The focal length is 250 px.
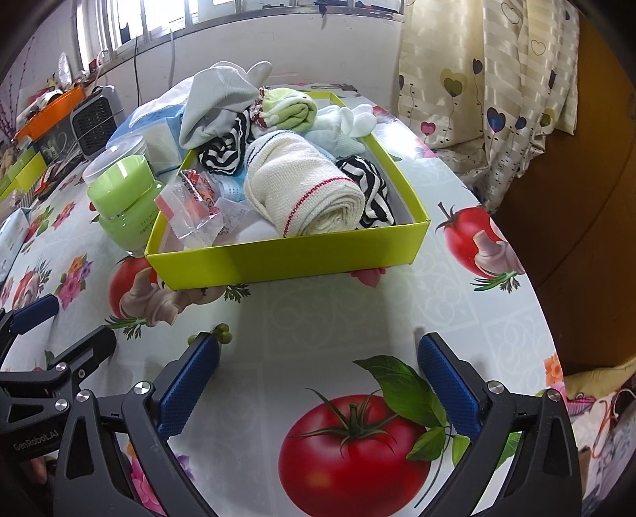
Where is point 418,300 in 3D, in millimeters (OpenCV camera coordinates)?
(57, 19, 128)

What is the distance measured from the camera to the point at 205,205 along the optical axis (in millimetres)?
116

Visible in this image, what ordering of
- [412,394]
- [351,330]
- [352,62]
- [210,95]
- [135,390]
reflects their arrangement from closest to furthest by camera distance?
[135,390] → [412,394] → [351,330] → [210,95] → [352,62]

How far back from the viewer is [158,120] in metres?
0.169

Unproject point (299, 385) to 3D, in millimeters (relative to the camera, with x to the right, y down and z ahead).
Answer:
(-7, 54, 103)

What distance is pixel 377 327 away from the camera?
0.393 feet

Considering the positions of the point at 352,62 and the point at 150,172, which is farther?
the point at 352,62

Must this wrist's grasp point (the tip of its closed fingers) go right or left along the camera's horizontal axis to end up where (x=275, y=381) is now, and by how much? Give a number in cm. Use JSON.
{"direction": "left", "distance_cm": 2.0}

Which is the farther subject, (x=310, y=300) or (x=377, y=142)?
(x=377, y=142)

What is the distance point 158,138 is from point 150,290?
159mm

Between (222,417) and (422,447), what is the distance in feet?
0.307

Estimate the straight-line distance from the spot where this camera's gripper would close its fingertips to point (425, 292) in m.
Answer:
0.066

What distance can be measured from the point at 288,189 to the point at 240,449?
120 millimetres

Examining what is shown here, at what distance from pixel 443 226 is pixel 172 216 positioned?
0.175 metres

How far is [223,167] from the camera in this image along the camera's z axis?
0.180 m

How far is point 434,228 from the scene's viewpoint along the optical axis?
161 mm

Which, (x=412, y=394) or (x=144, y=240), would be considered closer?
(x=412, y=394)

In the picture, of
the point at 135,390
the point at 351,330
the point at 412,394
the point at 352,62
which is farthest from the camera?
the point at 352,62

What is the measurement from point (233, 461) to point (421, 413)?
89 millimetres

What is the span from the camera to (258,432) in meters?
0.089

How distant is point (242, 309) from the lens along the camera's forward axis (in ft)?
0.414

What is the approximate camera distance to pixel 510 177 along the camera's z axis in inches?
22.05

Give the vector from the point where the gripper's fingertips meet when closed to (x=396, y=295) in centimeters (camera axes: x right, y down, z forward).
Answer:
(4.4, -2.1, 0.1)

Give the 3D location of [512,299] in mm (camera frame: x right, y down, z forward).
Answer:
(129, 21, 122)

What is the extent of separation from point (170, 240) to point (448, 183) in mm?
223

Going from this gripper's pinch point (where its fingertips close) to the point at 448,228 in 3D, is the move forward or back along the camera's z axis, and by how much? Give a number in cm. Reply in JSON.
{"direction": "forward", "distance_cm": 3.2}

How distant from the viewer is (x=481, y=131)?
1.494 ft
